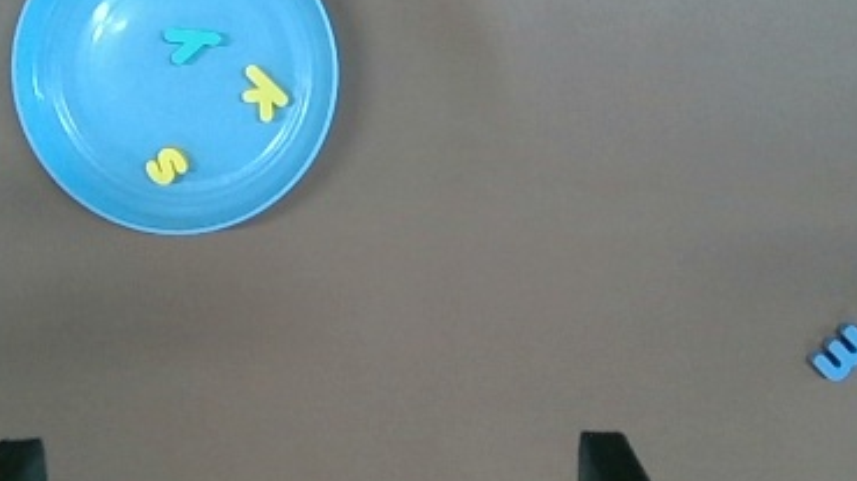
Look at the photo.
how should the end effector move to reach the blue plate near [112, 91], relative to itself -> Left by 15.5 cm, up by 4.0 cm, forward by 40.6 cm
